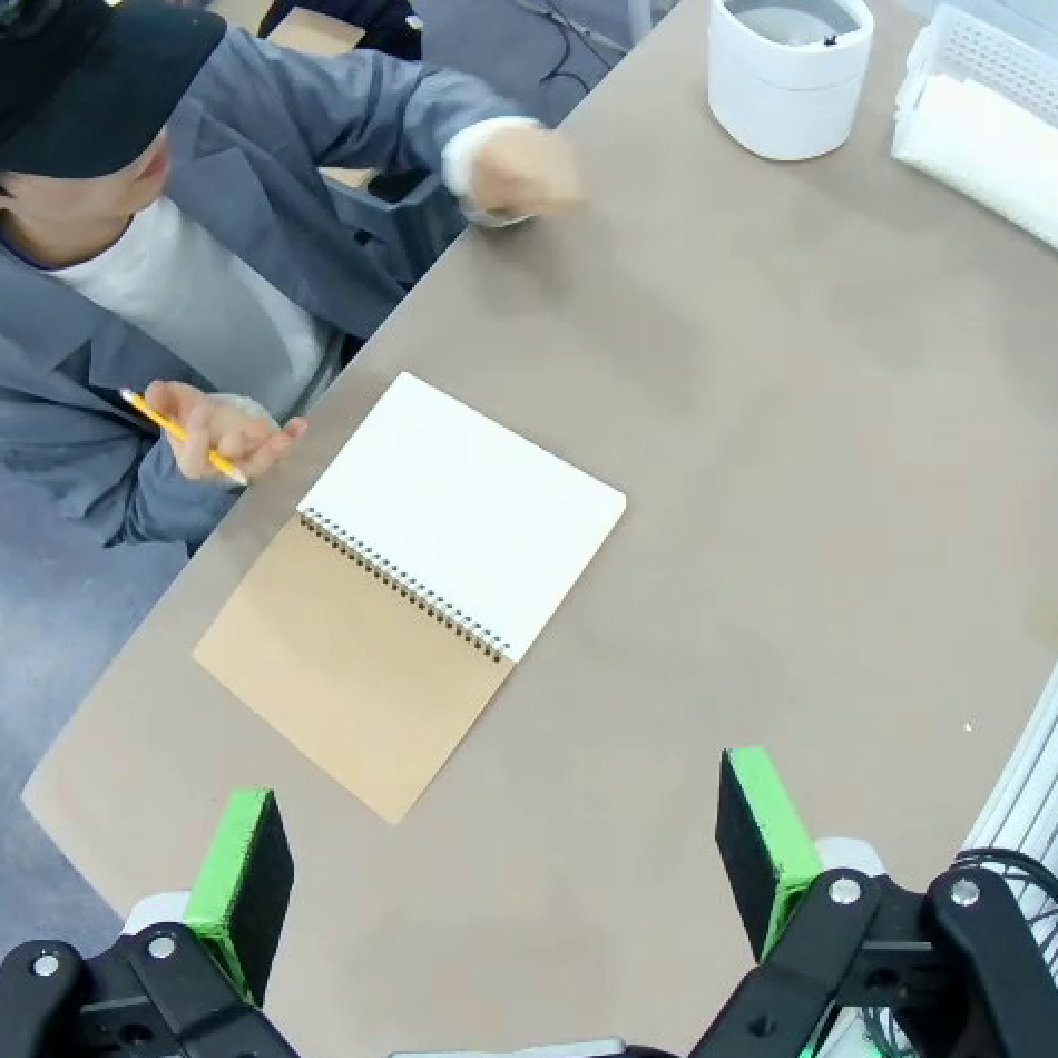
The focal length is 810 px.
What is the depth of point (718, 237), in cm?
61.3
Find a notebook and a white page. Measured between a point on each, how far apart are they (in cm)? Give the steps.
Notebook: pixel (424, 562), depth ≈ 58.4 cm
White page: pixel (468, 506), depth ≈ 59.0 cm
Offset in the image plane ≈ 5.2 cm
Depth offset = 59.0 − 58.4 = 0.6 cm
Straight-line distance = √(offset in the image plane² + depth offset²) = √(5.2² + 0.6²) = 5.2 cm
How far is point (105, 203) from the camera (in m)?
0.41
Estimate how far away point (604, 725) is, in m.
0.53
